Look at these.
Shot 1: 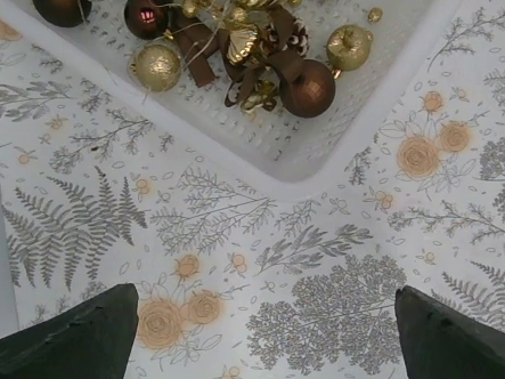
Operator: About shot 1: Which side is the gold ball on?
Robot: left
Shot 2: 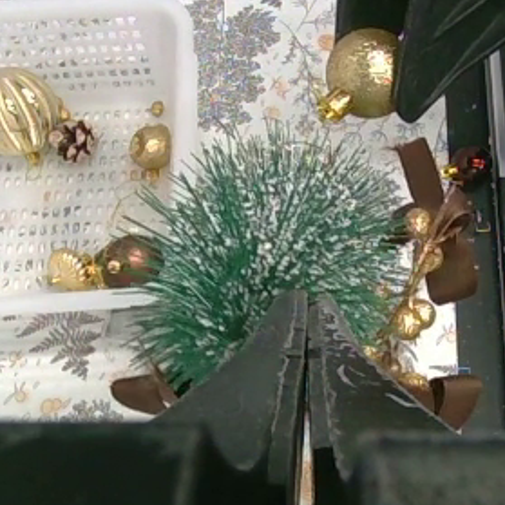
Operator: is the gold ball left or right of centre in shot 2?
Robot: right
